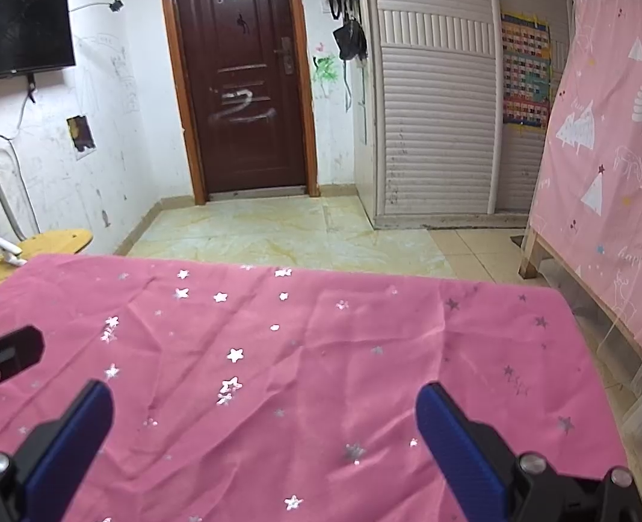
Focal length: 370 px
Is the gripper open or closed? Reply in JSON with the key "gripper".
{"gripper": "open"}

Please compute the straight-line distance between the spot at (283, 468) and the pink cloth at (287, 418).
About 3 centimetres.

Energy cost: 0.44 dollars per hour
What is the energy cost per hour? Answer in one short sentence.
The energy cost is 0.44 dollars per hour.

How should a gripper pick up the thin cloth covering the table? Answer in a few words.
Pinch a fold and lift gently.

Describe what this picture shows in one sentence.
Gripper jaws are held over a table covered with a pink star-patterned cloth, in a room with a dark brown door, a white louvered cabinet and marked white walls.

